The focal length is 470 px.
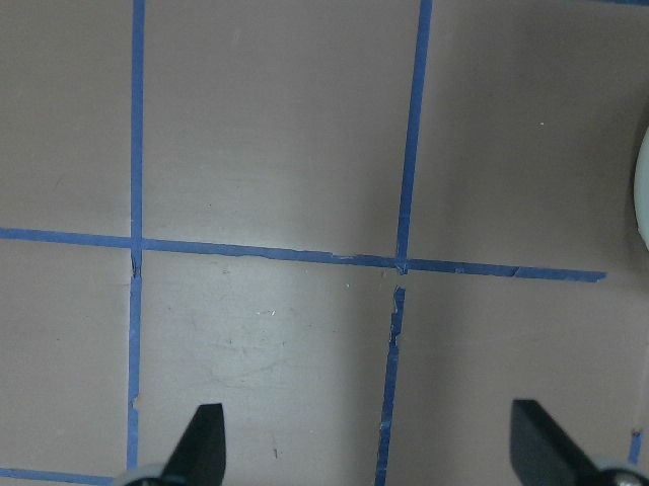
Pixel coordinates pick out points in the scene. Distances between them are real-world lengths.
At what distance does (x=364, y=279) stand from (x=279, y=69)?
198 mm

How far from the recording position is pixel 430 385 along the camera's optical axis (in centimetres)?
44.1

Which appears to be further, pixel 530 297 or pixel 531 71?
pixel 530 297

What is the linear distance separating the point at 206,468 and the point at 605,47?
443 millimetres

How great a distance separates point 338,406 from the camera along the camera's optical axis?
0.445 m

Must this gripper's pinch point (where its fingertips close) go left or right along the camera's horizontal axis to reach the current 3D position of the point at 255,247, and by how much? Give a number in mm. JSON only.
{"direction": "left", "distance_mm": 77}

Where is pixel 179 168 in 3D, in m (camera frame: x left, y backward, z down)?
(0.130, -0.415, -0.067)

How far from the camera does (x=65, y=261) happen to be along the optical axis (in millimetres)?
428

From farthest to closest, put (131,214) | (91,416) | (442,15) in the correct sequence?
1. (91,416)
2. (131,214)
3. (442,15)

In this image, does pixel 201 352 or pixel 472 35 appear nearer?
pixel 472 35

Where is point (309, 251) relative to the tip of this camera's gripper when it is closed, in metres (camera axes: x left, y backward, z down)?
(0.028, -0.264, -0.051)

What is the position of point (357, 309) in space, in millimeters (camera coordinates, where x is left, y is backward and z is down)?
(-28, -431, 59)

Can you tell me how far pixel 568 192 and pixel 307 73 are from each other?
250mm

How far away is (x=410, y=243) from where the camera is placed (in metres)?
0.422

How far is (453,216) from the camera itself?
0.418 meters

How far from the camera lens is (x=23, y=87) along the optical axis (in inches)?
15.99

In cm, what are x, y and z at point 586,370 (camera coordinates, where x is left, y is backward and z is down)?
(-24.1, -43.6, 11.7)

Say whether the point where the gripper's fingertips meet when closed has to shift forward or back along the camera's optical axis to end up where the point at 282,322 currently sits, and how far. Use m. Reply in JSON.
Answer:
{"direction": "forward", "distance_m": 0.274}

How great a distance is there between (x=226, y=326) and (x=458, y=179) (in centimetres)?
24.8

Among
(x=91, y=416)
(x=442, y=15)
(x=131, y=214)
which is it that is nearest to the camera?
(x=442, y=15)

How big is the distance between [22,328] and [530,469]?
45.9 centimetres

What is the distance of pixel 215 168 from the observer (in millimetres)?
415

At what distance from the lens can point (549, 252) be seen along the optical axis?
0.421m

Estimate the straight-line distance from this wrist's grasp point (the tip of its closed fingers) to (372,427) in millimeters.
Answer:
312

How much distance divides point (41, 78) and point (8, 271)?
177 mm

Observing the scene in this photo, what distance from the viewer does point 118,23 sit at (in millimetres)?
398

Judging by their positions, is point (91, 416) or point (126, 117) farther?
point (91, 416)
